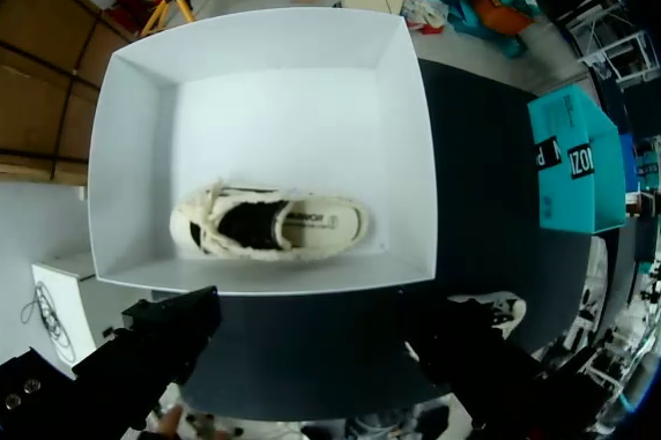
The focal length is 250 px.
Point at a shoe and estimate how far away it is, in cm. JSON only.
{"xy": [228, 222], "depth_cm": 28.2}
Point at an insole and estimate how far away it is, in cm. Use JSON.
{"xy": [318, 223], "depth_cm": 31.3}
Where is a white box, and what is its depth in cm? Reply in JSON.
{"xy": [303, 98], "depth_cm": 33.9}
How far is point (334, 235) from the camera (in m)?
0.308
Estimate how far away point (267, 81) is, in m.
0.338
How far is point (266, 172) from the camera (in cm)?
34.0
